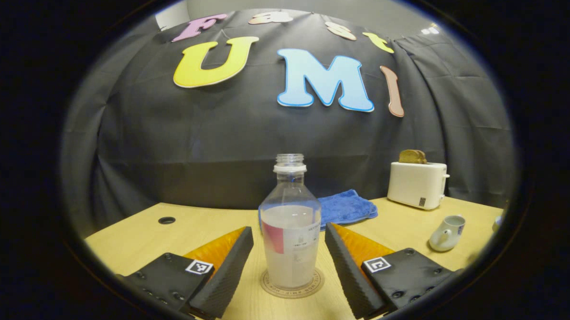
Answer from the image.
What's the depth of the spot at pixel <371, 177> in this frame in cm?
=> 55.0
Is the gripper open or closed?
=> Open
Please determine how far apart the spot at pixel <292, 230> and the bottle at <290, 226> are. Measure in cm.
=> 0.5
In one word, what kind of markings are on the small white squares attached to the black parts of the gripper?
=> Tags
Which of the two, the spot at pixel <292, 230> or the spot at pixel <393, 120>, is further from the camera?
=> spot at pixel <393, 120>
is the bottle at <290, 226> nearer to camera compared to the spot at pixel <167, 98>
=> Yep.
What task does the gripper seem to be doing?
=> Grasping or placing a bottle
